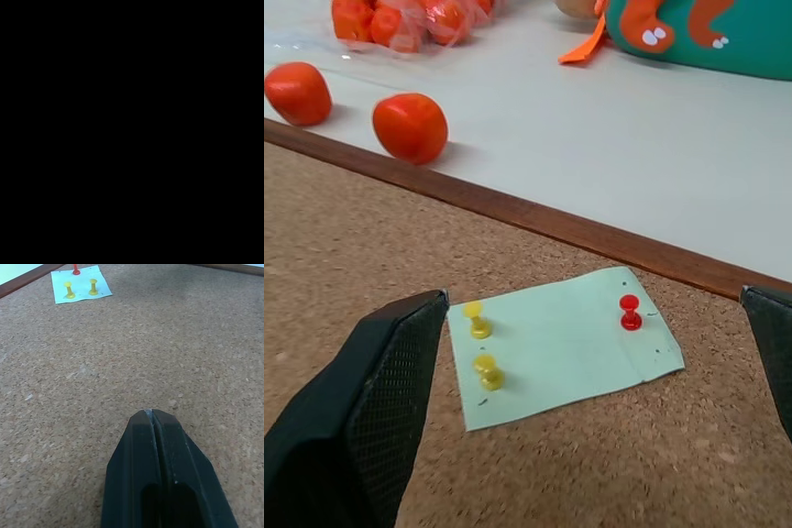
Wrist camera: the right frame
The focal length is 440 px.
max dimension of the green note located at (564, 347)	7.5 centimetres
